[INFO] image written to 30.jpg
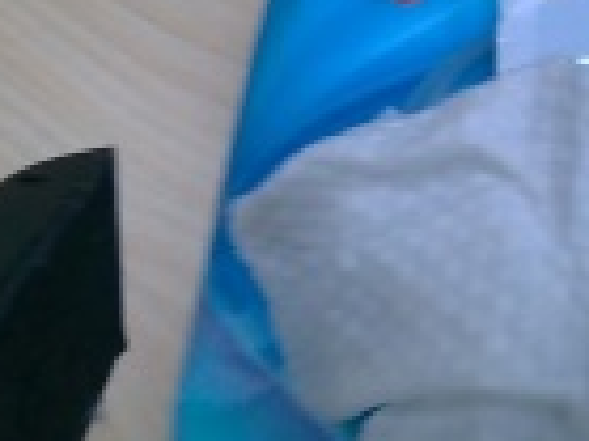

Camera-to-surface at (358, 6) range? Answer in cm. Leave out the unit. 18.9
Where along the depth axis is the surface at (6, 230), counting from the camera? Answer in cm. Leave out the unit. 8.0
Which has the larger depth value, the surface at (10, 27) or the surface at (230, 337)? surface at (10, 27)
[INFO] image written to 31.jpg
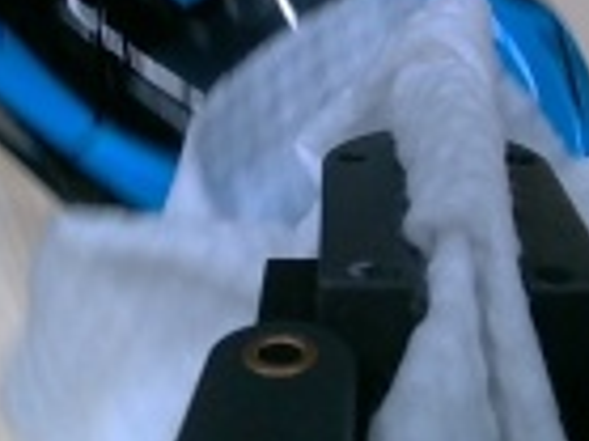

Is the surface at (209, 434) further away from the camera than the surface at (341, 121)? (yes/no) No
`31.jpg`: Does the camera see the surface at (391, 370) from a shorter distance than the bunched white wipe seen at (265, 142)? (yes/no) Yes
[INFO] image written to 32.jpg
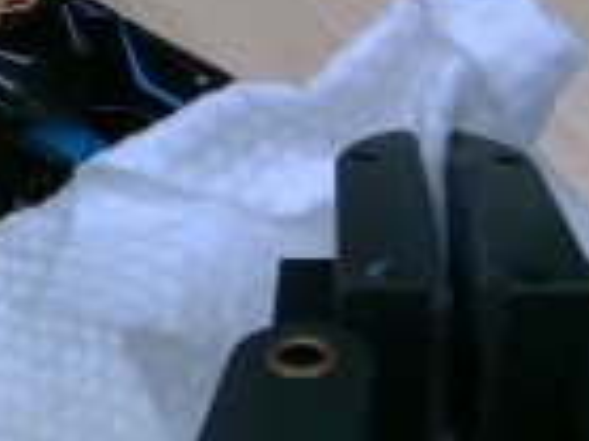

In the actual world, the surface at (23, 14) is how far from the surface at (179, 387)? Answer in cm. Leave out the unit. 8.1
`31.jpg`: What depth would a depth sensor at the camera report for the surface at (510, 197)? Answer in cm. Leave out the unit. 8.6
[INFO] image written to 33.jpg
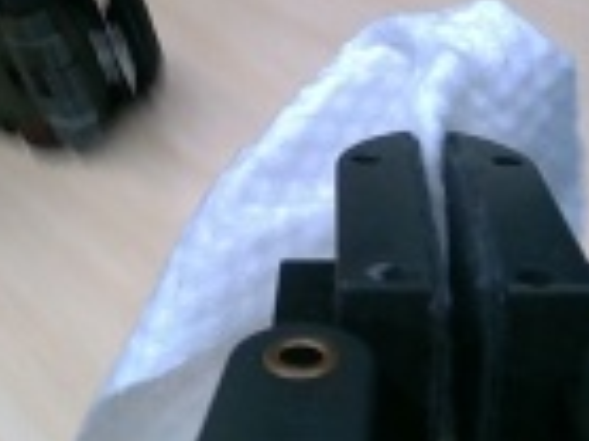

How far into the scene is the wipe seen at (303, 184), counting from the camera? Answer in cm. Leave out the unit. 12.0
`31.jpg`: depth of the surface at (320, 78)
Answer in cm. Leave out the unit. 12.3
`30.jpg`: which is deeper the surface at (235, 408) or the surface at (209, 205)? surface at (209, 205)
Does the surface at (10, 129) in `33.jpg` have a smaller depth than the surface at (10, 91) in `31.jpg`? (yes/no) No
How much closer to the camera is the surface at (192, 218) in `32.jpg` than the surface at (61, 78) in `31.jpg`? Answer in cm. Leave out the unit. 3.1
